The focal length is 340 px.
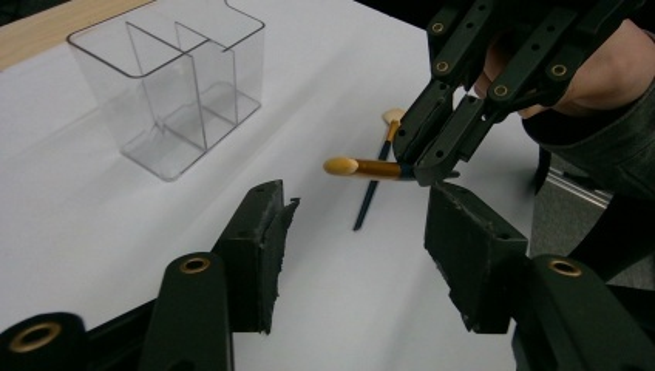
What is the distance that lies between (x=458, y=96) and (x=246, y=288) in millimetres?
402

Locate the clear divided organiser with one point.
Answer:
(175, 85)

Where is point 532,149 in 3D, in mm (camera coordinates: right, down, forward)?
(233, -42, 380)

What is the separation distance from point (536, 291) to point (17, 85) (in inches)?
16.52

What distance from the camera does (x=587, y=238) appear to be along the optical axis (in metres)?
0.462

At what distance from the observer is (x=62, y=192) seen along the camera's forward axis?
0.252m

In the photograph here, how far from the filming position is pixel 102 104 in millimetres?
235

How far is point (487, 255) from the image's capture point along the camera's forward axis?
0.224ft

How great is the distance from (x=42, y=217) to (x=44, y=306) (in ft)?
0.222

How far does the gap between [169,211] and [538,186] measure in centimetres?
35.5

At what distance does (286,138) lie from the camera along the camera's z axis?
324 millimetres

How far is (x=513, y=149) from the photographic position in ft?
1.226

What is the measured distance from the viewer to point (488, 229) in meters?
0.070

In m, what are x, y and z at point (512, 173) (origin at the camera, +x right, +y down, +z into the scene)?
(0.194, -0.012, 0.351)

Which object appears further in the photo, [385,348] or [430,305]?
[430,305]

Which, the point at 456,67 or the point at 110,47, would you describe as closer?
the point at 456,67

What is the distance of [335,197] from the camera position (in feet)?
0.965

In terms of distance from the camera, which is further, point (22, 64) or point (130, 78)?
point (22, 64)
